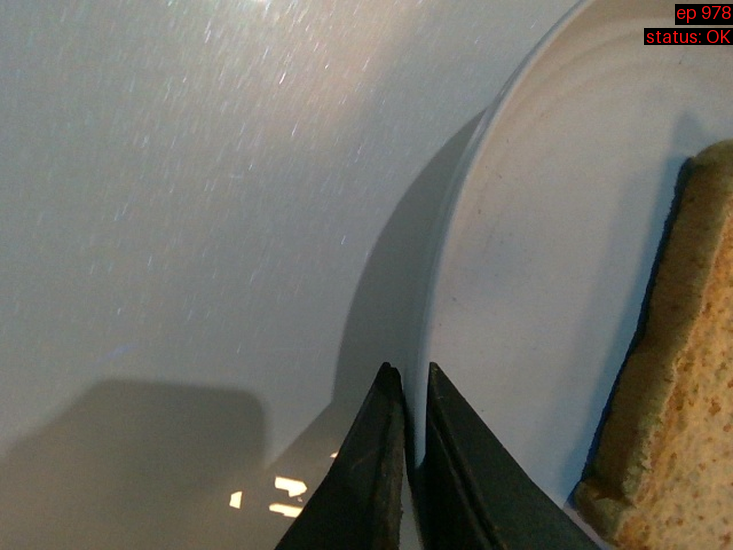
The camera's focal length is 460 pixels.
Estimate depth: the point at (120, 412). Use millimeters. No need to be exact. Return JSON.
{"answer_mm": 97}

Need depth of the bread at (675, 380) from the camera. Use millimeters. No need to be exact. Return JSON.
{"answer_mm": 114}

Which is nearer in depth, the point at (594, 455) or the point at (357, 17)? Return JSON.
{"answer": "point at (357, 17)"}

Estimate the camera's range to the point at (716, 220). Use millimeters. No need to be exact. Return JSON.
{"answer_mm": 121}

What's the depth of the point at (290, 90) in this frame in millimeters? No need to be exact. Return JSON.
{"answer_mm": 101}

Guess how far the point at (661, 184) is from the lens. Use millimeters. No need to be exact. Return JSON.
{"answer_mm": 134}

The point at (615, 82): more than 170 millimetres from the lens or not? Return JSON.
{"answer": false}

